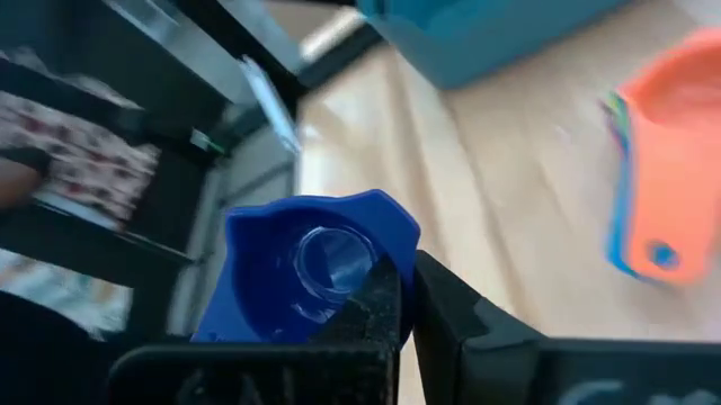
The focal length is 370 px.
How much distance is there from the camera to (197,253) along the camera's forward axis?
2541 mm

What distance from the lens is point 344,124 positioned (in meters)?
0.498

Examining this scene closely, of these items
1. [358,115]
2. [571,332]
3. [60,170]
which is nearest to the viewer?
[571,332]

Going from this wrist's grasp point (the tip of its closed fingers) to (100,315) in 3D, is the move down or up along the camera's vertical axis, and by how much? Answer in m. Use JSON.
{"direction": "down", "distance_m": 0.557}

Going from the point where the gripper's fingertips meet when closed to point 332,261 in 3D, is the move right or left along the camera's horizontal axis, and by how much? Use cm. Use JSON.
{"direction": "left", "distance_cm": 1.9}

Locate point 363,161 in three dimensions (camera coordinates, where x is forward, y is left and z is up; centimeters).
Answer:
(43.5, -0.3, 5.3)

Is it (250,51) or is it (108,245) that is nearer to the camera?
(250,51)

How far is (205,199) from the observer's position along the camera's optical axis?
9.239ft

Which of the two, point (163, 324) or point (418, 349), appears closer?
point (418, 349)

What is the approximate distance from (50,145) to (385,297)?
273.2 centimetres

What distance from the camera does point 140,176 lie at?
8.056 feet

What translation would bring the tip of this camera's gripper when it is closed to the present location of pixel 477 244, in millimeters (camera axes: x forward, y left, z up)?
(183, -83, -12)

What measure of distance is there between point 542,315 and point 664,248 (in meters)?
0.091

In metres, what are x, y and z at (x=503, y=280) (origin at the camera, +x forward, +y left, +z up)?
(0.266, -0.104, -0.054)

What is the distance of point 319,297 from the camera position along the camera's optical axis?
11.0 cm

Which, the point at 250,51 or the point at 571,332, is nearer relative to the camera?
the point at 571,332

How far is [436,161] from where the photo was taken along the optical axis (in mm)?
361

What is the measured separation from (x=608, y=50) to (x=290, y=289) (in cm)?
33.2

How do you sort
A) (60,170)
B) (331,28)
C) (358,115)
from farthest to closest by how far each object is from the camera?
(60,170)
(331,28)
(358,115)

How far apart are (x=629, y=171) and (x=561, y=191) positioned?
83mm

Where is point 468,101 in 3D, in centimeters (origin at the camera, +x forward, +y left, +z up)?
(37.2, -10.9, 10.7)

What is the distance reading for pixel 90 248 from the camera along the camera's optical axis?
202.2cm

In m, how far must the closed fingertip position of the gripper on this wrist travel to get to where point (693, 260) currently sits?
0.147

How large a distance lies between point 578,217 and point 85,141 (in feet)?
9.112

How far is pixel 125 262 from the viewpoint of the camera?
7.007 feet

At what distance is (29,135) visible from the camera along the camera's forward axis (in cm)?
203.1

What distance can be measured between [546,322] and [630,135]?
12.3 cm
